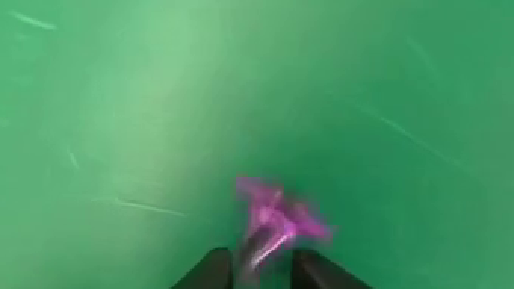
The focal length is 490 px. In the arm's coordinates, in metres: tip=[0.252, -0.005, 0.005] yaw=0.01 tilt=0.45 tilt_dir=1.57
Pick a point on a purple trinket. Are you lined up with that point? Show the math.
Purple trinket: at (275, 220)
Where the gripper would land: (261, 272)
Offset right in the image ≈ 0.003 m
Offset up in the image ≈ 0.012 m
Image right, in the arm's axes = (cos(yaw), sin(yaw)) = (cos(0.01), sin(0.01)) = (1.000, 0.010)
Image up, in the arm's axes = (-sin(yaw), cos(yaw)) = (-0.010, 1.000)
Move = offset right × image right + offset up × image up = 0.003 × (1.000, 0.010) + 0.012 × (-0.010, 1.000) = (0.003, 0.012) m
New position = tip + move = (0.252, -0.005) + (0.003, 0.012) = (0.255, 0.007) m
Distance to move = √(0.003² + 0.012²) = 0.012 m
Lined up (within 0.02 m)? 0.012 < 0.02, so yes
